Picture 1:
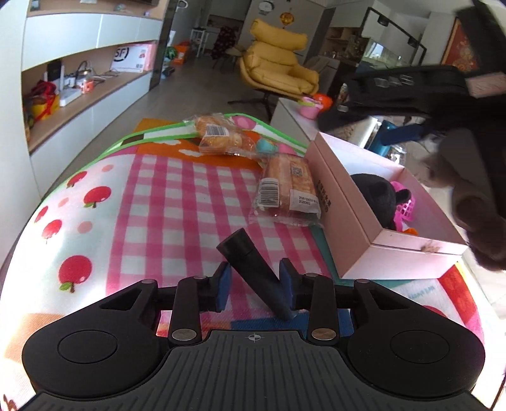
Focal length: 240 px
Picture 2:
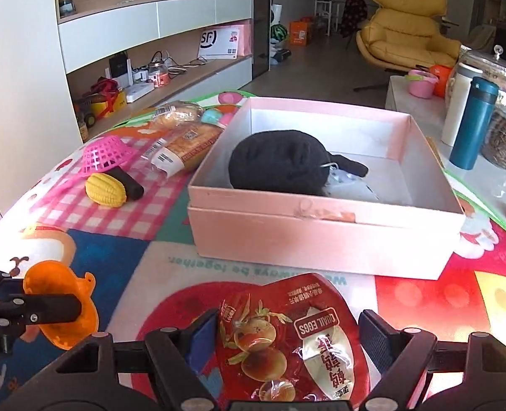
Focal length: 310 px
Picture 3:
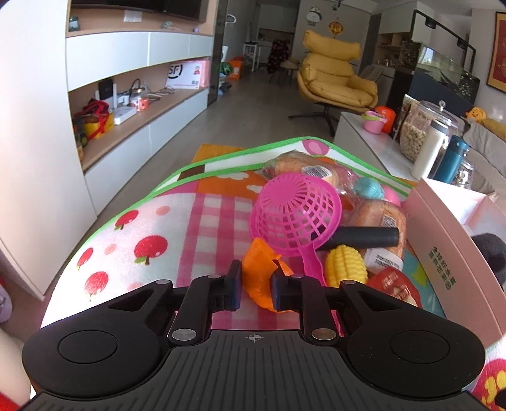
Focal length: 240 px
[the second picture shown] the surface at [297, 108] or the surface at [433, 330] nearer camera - the surface at [433, 330]
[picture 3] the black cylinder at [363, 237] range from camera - 17.5 centimetres
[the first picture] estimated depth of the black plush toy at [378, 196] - 22.9 centimetres
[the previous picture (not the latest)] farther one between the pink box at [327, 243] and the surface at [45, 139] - the surface at [45, 139]
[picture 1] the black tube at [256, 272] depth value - 14.2 centimetres
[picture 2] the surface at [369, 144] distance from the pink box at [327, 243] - 20.0 centimetres
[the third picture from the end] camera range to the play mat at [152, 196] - 21.1 centimetres
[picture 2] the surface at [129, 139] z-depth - 43.6 centimetres
